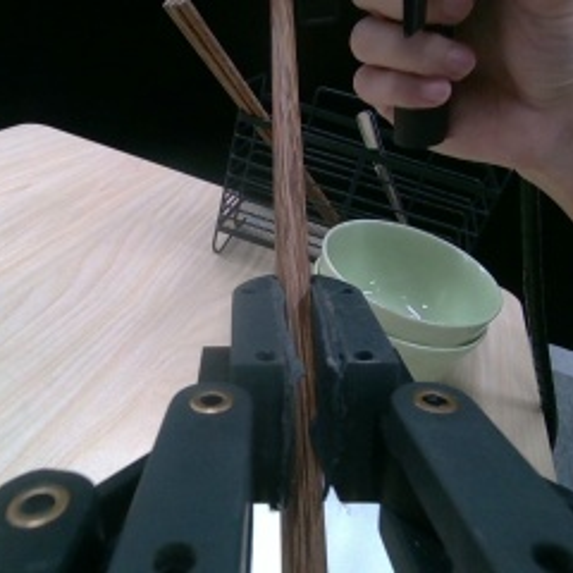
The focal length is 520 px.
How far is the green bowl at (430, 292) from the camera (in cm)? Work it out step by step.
Physical span ~ 12.1 cm
Opposite edges: (339, 225), (480, 335)
Apparent span = sqrt((480 - 339)**2 + (335 - 225)**2) = 179 px
Depth = focal length * physical span / apparent span = 520 * 12.1 / 179 = 35.2 cm
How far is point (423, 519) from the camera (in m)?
0.068
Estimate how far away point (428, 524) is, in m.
0.068
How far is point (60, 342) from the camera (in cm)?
33.5
